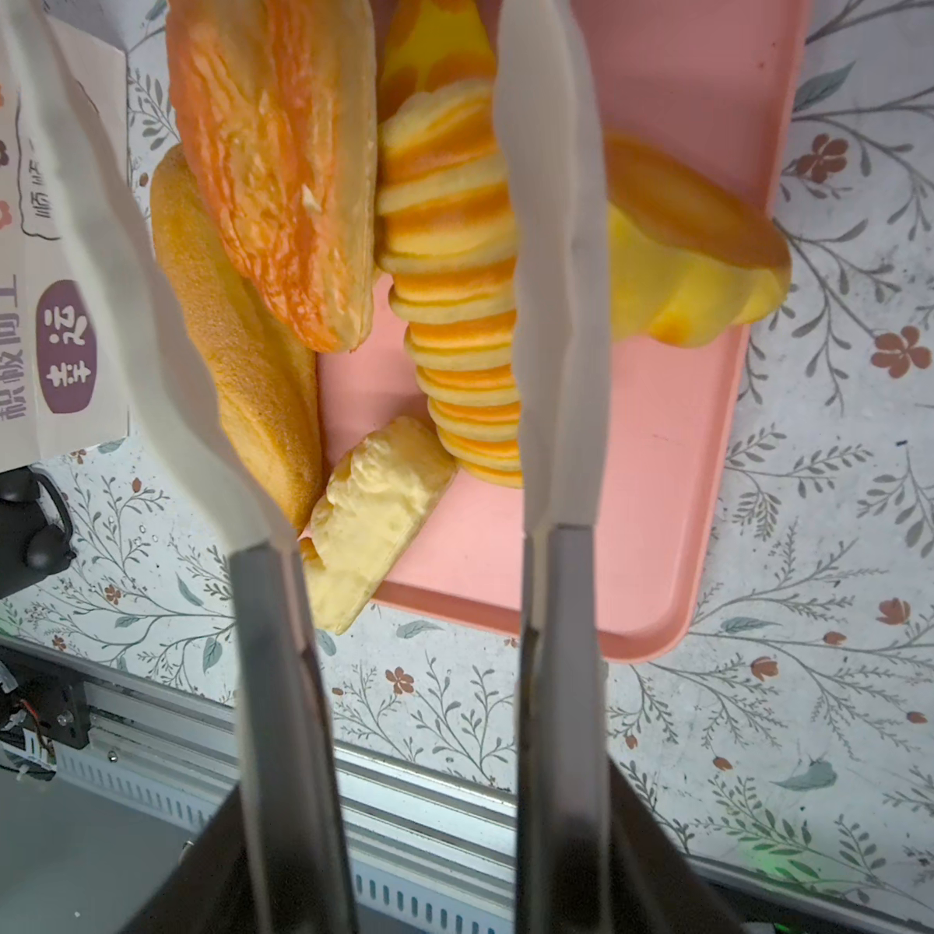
**Suppose the pink tray located at [696, 63] and a cup placed at the exact middle of the image trade positions. Which way does the pink tray located at [696, 63] travel, left or right?**
left

**If the robot shifts sideways to the camera's right, does it go away from or toward the pink tray located at [696, 63]?**
toward

